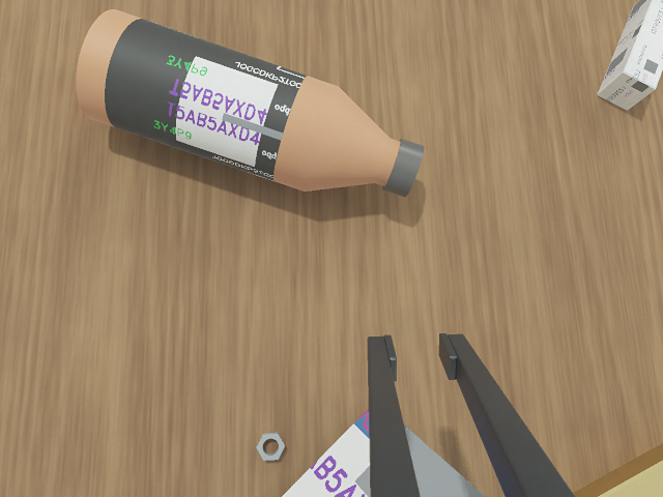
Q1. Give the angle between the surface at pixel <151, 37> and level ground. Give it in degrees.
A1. 19

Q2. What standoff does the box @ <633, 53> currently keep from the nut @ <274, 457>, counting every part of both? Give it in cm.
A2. 29.7

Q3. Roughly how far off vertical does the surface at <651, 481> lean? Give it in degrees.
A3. 90

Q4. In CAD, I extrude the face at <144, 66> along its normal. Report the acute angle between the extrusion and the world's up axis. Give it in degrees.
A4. 14

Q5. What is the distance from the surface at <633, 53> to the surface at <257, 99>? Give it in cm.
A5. 24.2

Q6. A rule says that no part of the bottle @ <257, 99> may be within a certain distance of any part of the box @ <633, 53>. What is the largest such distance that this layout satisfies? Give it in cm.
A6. 14.4

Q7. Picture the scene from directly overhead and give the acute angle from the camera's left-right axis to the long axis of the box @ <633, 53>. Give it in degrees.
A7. 63

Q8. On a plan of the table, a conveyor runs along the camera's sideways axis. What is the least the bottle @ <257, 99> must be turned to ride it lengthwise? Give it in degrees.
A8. 18

